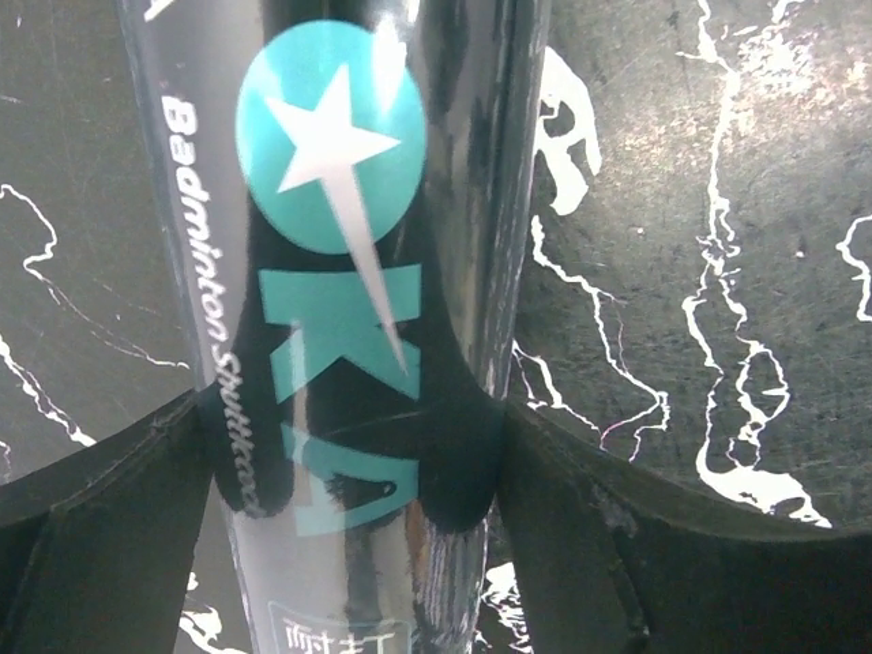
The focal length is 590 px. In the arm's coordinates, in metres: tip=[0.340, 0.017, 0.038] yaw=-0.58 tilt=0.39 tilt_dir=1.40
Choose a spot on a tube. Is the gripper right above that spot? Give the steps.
Tube: pixel (339, 112)
Going straight down, the gripper lands at: (351, 402)
Gap right in the picture ≈ 0.006 m (as if seen from straight overhead; perspective puts the point's pixel left of the landing spot)
Gap up in the picture ≈ 0.075 m
Picture right, in the arm's axes = (cos(yaw), sin(yaw)) = (cos(-0.58), sin(-0.58)) = (0.836, -0.548)
Picture up, in the arm's axes = (-sin(yaw), cos(yaw)) = (0.548, 0.836)
Move = gap right * picture right + gap up * picture up = 0.006 * (0.836, -0.548) + 0.075 * (0.548, 0.836) = (0.046, 0.059) m
Goal = tip + move = (0.340, 0.017) + (0.046, 0.059) = (0.386, 0.076) m
Distance to move = sqrt(0.046^2 + 0.059^2) = 0.075 m
Lined up (within 0.02 m)? 0.075 >= 0.02, so no
